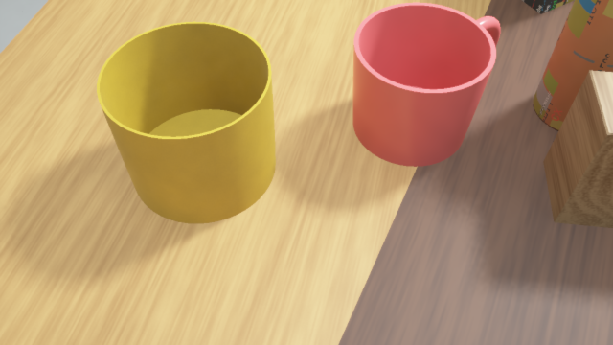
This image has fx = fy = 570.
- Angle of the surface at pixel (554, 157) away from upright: 0 deg
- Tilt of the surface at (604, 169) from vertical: 0 deg
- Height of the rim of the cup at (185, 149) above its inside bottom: 0.075 metres
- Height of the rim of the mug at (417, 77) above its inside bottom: 0.069 metres
